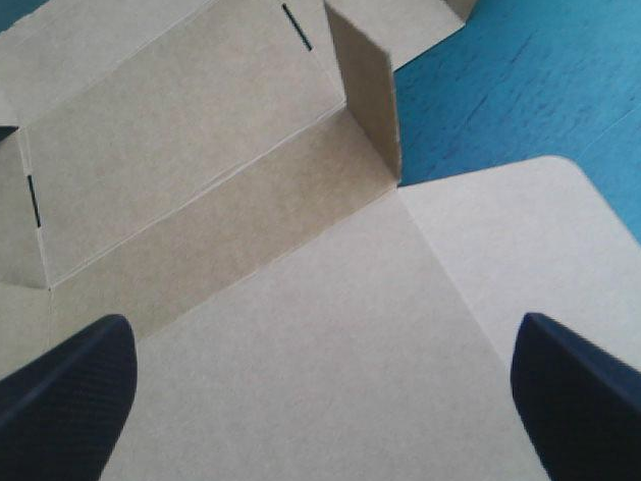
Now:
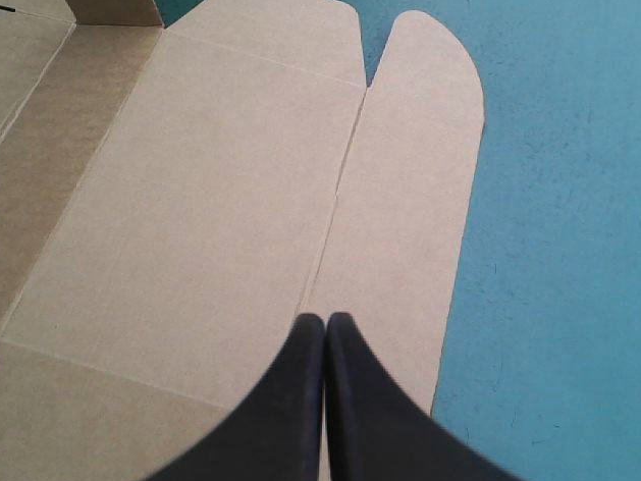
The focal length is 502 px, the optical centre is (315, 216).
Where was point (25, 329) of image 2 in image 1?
[176, 403]
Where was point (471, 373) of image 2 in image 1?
out of view
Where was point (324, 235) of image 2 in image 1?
hidden
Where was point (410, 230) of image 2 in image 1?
out of view
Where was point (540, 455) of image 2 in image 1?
out of view
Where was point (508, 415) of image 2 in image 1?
out of view
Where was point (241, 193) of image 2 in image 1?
[414, 287]
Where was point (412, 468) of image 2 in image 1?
on the gripper
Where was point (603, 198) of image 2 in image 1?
out of view
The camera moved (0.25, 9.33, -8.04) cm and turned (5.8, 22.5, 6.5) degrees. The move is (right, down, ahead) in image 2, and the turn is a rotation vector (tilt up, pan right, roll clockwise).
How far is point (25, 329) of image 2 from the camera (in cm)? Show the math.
Same point in image 1: (176, 403)
Lens distortion: small
Corrected for the turn = (176, 403) rotated by (-5.8, -22.5, -6.5) degrees = (-57, 545)
Parallax in y = 545 − 329 = 216 px
Pixels from centre = 545 − 216 = 329 px
Depth = (focal length × move down − pixels from centre × move ahead) ÷ parallax = (502 × 9.33 − 329 × (-8.04)) ÷ 216 = (4683.66 − (-2645.16)) ÷ 216 = 7328.82 ÷ 216 = 33.9 cm
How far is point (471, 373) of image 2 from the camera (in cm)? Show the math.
Same point in image 1: out of view, so can't triangulate
Depth ≈ 33.8 cm
